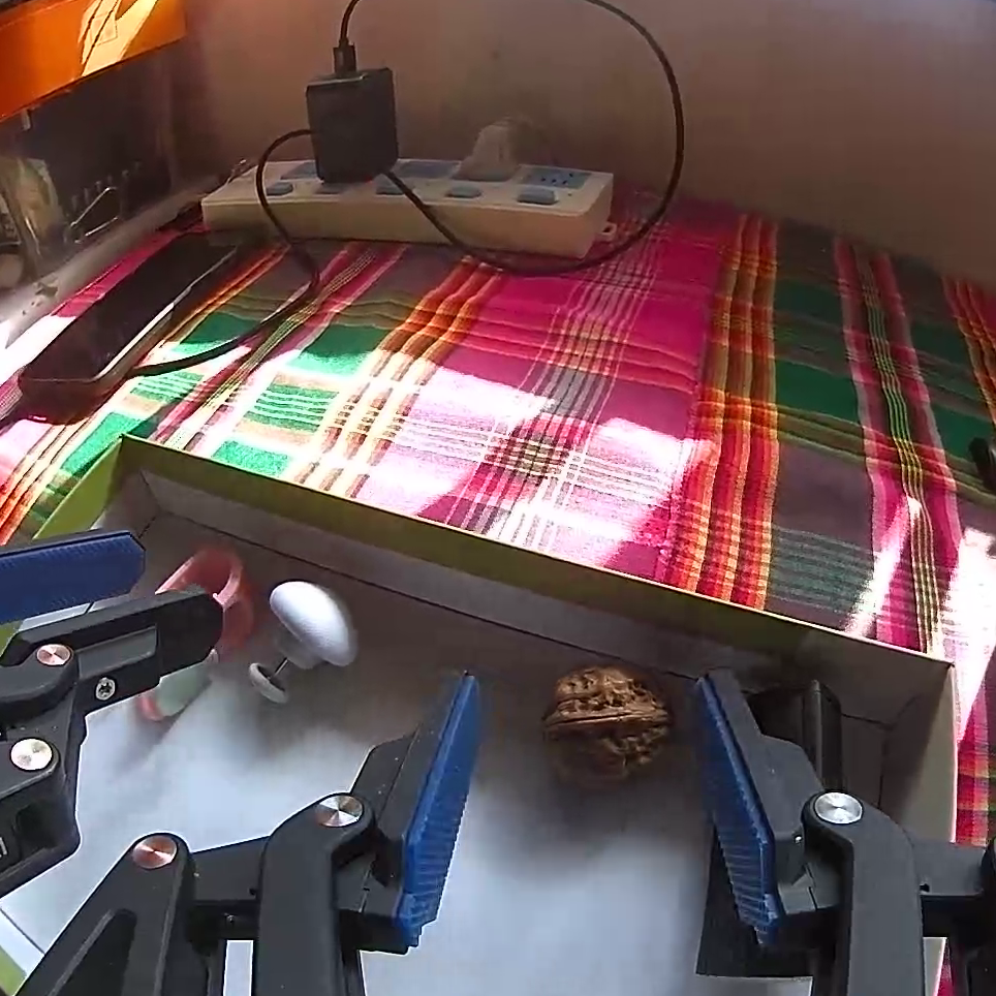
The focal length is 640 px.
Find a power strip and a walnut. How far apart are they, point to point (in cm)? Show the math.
Power strip: at (553, 211), depth ≈ 29.0 cm
Walnut: at (604, 723), depth ≈ 12.8 cm
Offset in the image plane ≈ 20.1 cm
Depth offset = 29.0 - 12.8 = 16.2 cm
Straight-line distance = sqrt(offset in the image plane^2 + depth offset^2) = sqrt(20.1^2 + 16.2^2) = 25.8 cm
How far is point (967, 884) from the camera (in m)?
0.06
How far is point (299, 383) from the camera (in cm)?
22.8
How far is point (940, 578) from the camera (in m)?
0.19
